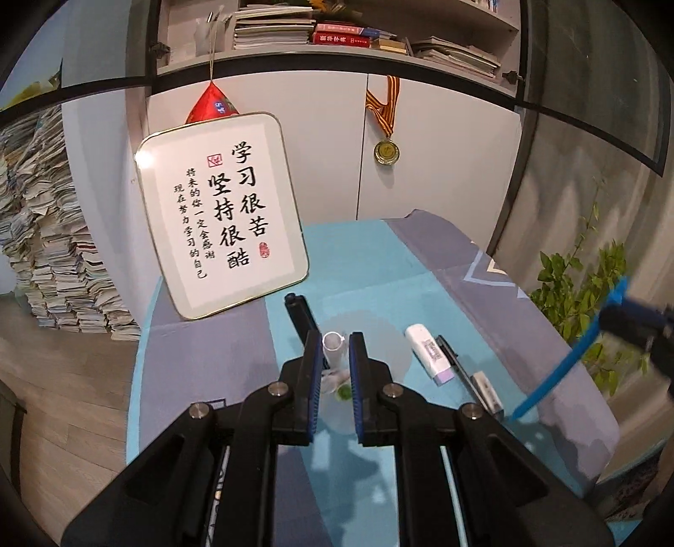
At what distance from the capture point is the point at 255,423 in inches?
2.39

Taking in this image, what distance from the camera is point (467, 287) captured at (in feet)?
1.20

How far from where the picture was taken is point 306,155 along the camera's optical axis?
0.55 m

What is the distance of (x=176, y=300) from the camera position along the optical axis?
27.1 centimetres

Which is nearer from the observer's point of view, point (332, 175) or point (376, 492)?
point (376, 492)

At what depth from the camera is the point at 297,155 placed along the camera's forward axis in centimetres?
54.9

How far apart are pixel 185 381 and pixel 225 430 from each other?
219 mm

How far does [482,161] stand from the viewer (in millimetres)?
637

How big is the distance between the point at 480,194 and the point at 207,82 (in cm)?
82.0

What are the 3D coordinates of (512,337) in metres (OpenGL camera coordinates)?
(0.240, -0.087, -0.289)

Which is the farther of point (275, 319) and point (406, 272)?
point (406, 272)

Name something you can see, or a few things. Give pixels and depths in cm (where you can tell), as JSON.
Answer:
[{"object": "framed calligraphy board", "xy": [223, 210], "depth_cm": 28.4}, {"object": "black pen", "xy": [457, 368], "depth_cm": 25.1}, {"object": "blue pen", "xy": [565, 370]}, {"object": "pale translucent pen", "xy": [332, 351], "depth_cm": 11.9}, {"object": "white eraser-like block", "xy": [429, 354], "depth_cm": 25.3}]

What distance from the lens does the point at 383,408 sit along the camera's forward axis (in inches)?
2.87

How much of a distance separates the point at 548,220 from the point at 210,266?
3.089 feet

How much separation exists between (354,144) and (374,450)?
59.5 cm

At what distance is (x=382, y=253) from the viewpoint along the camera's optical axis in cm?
42.2

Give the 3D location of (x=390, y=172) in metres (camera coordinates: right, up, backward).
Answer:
(0.135, 0.264, -0.623)

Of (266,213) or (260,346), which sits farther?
(266,213)
